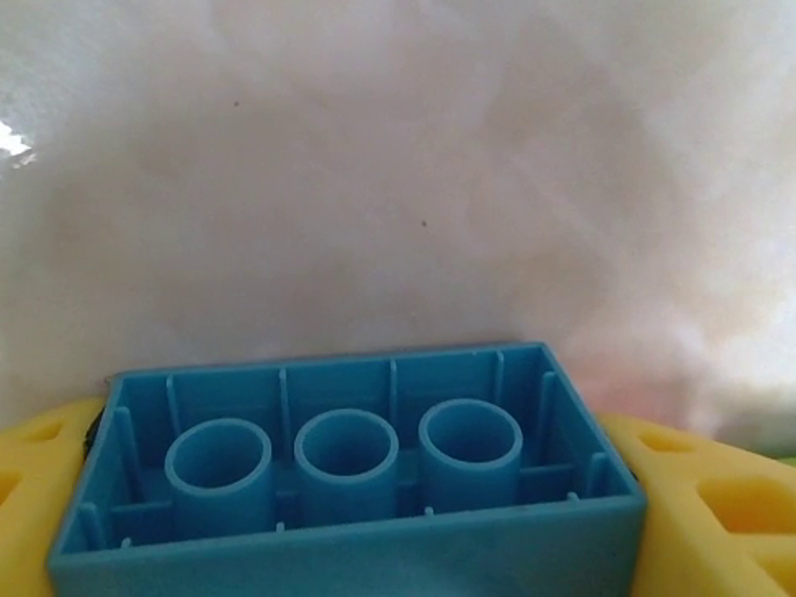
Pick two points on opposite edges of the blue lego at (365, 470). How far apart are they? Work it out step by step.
Actual size ≈ 6.4 cm
Opposite edges: (85, 470), (628, 470)
Size in pixels = 628 − 85 = 543 px
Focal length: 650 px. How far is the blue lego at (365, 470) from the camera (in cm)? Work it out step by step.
Depth = focal length × actual size ÷ size in pixels = 650 × 6.4 ÷ 543 = 7.7 cm
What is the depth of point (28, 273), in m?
0.083
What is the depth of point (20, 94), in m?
0.075
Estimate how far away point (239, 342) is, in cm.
9.1
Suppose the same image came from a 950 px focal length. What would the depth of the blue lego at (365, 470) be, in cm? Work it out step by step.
Depth = focal length × actual size ÷ size in pixels = 950 × 6.4 ÷ 543 = 11.2 cm
